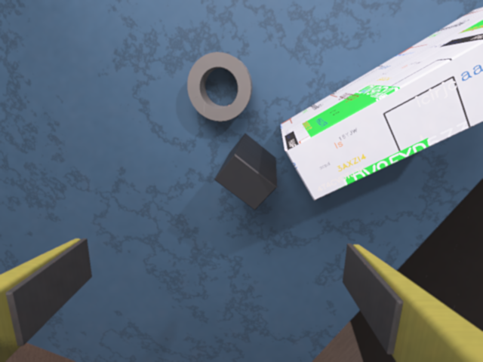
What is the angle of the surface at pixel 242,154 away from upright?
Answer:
1 deg
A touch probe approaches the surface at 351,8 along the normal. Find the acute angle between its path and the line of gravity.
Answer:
0 deg
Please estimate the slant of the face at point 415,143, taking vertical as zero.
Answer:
90 deg
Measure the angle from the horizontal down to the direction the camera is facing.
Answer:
66 deg
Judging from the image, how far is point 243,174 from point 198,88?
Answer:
3 inches
